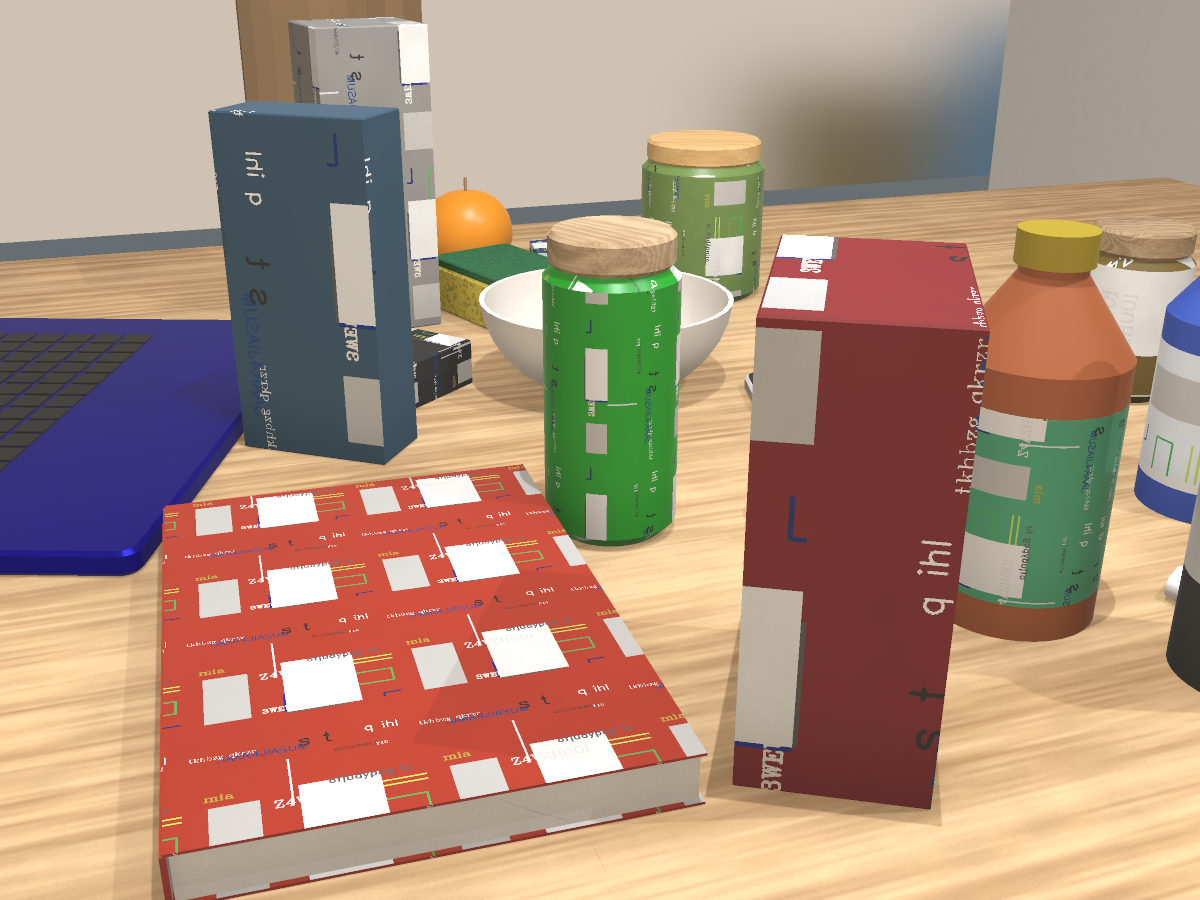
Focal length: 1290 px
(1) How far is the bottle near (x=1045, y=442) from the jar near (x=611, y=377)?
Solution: 17.5cm
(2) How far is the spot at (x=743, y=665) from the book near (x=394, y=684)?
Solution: 12.2cm
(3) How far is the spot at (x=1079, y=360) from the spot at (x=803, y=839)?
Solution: 20.0cm
